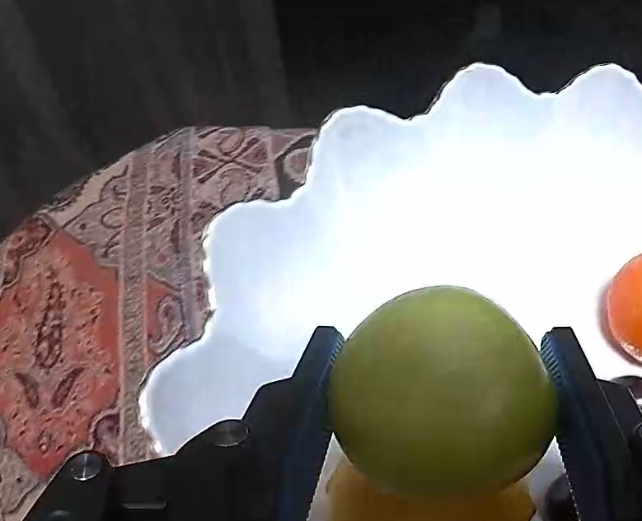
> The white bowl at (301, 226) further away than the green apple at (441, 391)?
Yep
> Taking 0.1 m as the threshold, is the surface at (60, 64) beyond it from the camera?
Yep
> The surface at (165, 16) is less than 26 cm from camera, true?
Nope
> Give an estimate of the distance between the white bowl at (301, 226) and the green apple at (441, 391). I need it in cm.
11.1 cm
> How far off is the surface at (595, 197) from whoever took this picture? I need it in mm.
199 mm
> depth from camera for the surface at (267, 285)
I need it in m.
0.179 m
